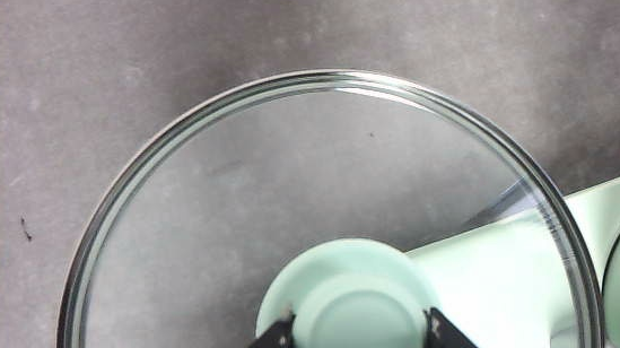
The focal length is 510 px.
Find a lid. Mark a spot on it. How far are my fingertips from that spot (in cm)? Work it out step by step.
Where the fingertips would meet: at (364, 327), depth ~ 12.3 cm
Lid: at (288, 164), depth ~ 35.1 cm
Ahead = object depth - fingertip depth = 35.1 - 12.3 = 22.8 cm
Right of the fingertips ~ -5.1 cm
Down from the fingertips ~ -5.7 cm
Straight-line distance = sqrt(ahead**2 + right**2 + down**2) = sqrt(22.8**2 + (-5.1)**2 + (-5.7)**2) = 24.0 cm
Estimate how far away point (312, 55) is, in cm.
36.4
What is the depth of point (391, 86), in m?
0.157
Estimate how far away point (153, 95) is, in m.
0.349
